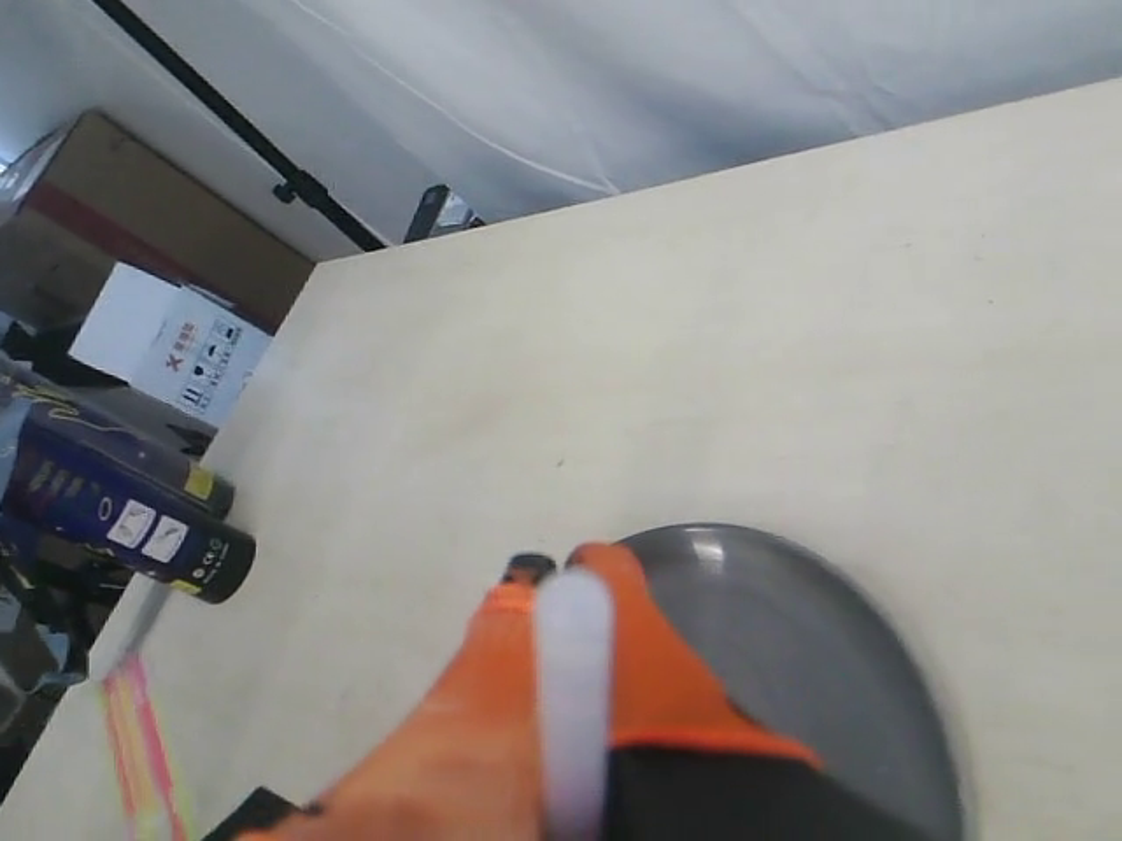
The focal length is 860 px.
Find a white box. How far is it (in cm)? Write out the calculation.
Location: (167, 333)
Opposite edges: (144, 395), (199, 291)
Size in pixels = √((199 − 144)² + (395 − 291)²) = 118 px
True size ≈ 21.0 cm
Depth = focal length × true size ÷ size in pixels = 860 × 21.0 ÷ 118 = 153.1 cm
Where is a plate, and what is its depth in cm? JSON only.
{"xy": [824, 666], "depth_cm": 36.9}
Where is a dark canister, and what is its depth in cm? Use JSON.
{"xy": [123, 508], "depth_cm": 64.7}
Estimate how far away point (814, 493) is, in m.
0.425
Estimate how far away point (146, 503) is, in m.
0.661
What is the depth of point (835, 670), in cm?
36.5
